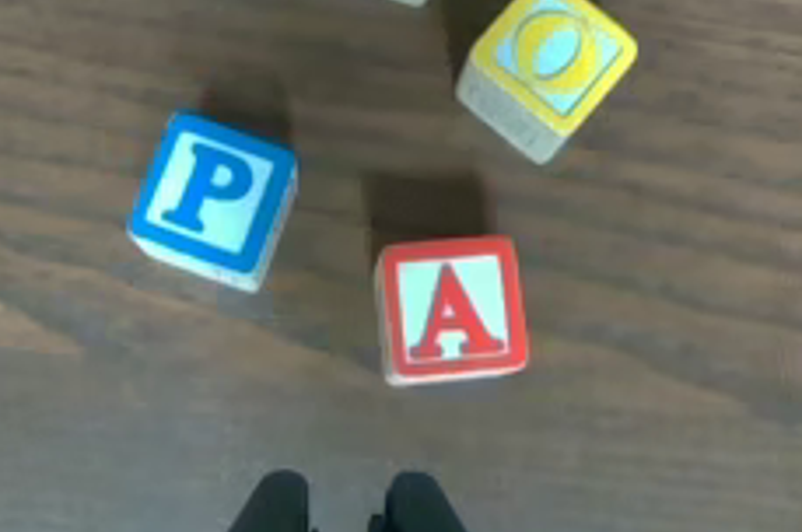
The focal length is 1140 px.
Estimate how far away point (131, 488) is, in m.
0.265
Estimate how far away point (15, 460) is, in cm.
26.6
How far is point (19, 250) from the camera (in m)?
0.278
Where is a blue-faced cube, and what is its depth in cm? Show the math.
Location: (208, 218)
Edges: (188, 271), (240, 134)
Size in the image = sqrt((240 - 188)**2 + (271 - 134)**2) = 147 px
Real size ~ 3.3 cm
Distance from the camera = focal length * real size / size in the image = 1140 * 3.3 / 147 = 25.6 cm
